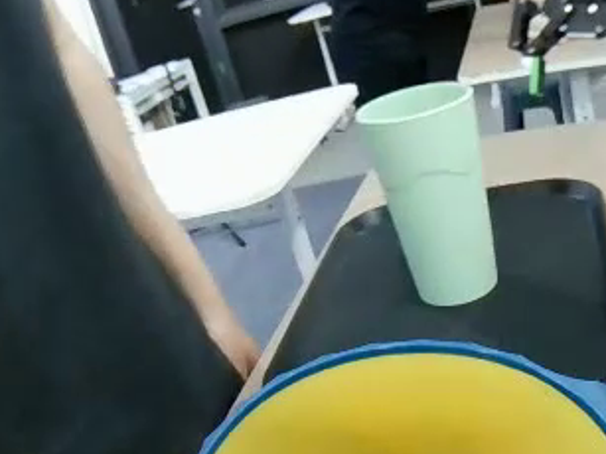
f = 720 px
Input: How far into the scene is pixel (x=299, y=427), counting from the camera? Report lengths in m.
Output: 0.137 metres.
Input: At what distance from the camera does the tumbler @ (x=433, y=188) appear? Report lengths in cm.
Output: 50.8 centimetres.
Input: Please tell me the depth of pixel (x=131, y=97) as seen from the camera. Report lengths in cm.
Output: 398.0 centimetres.
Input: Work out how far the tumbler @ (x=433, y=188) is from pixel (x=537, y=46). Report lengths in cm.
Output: 28.0 centimetres.
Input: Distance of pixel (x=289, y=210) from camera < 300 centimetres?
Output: Yes.
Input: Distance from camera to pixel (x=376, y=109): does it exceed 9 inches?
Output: Yes.
